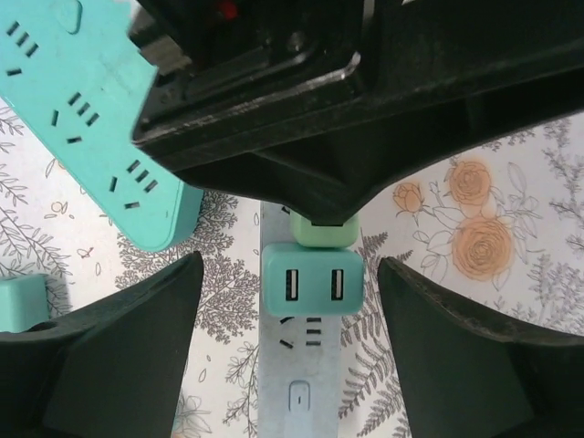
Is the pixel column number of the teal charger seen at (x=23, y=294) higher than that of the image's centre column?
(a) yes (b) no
b
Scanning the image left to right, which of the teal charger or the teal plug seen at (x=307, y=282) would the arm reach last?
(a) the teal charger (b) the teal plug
b
